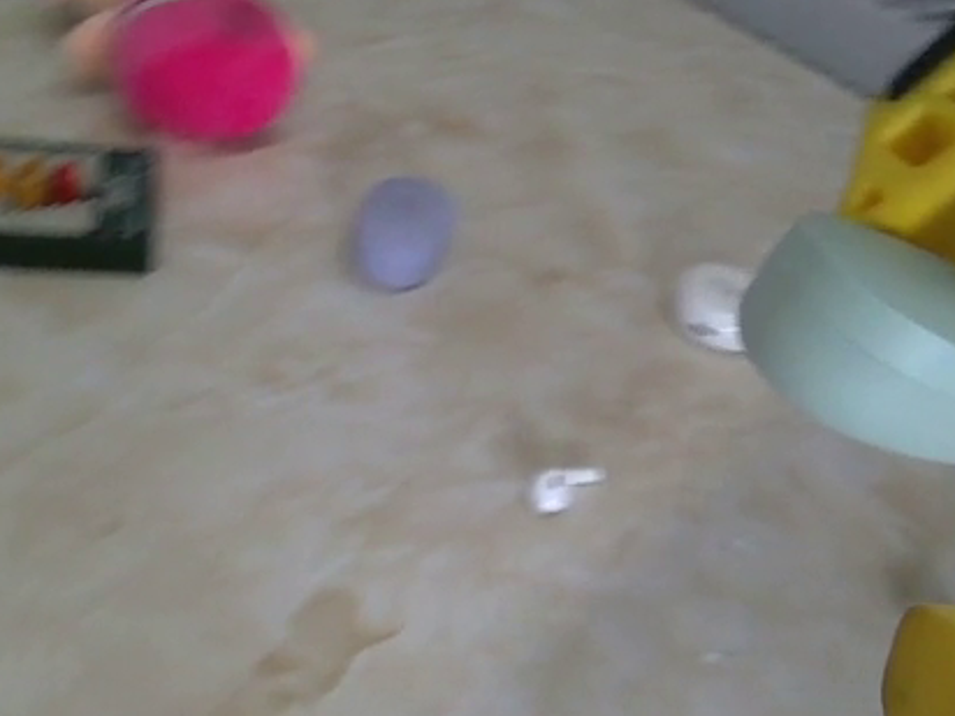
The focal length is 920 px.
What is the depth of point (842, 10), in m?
0.75
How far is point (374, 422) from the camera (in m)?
0.34
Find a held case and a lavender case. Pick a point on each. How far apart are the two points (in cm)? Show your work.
Held case: at (893, 334), depth ≈ 13.7 cm
Lavender case: at (399, 232), depth ≈ 39.2 cm
Offset across the image ≈ 9.0 cm
Depth offset = 39.2 - 13.7 = 25.5 cm
Total distance = √(offset across the image² + depth offset²) = √(9.0² + 25.5²) = 27.0 cm
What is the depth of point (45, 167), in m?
0.39
